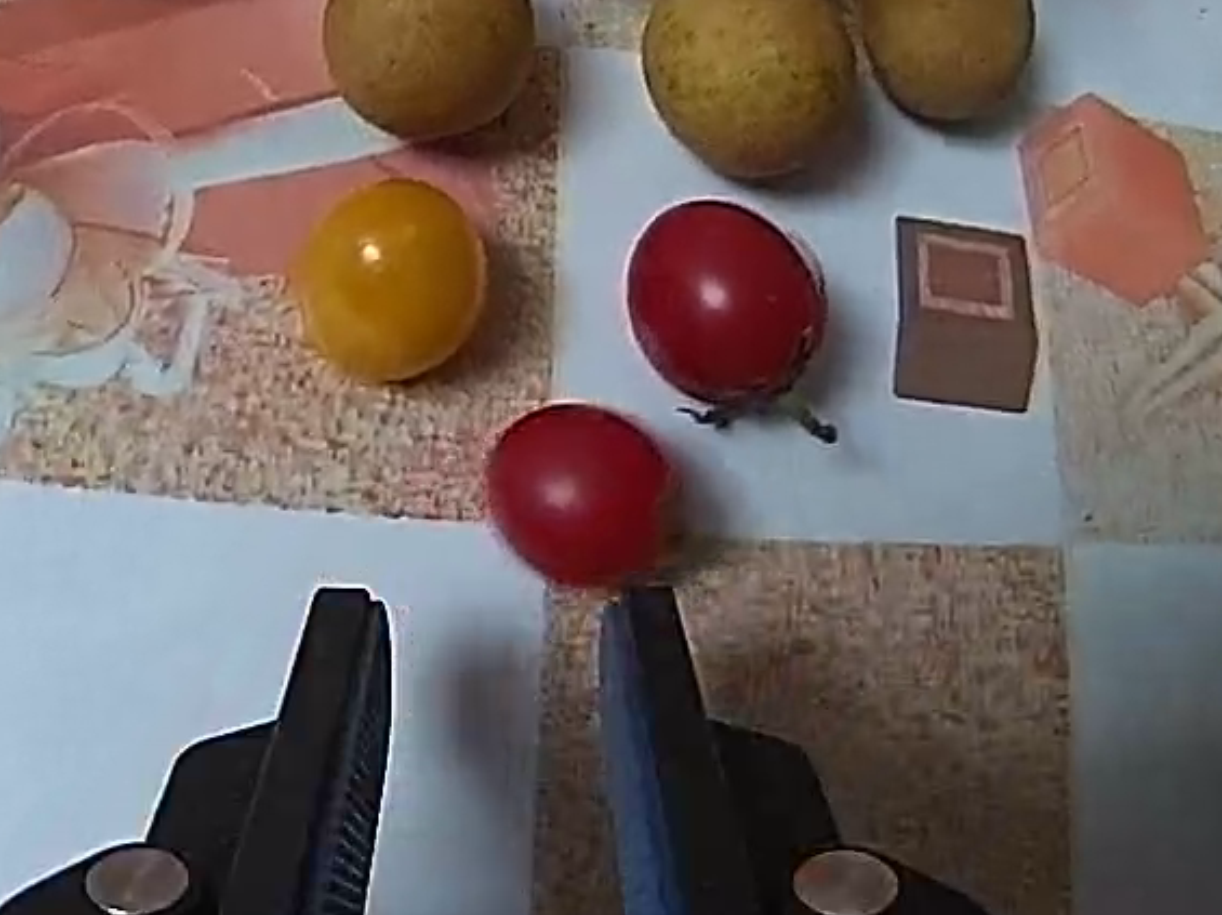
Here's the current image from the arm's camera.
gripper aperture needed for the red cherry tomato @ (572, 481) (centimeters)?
2.0 centimeters

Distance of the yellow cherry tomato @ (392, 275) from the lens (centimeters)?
14.2 centimeters

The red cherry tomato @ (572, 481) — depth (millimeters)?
137 millimeters

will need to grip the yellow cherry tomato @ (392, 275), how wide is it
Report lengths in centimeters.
2.2 centimeters

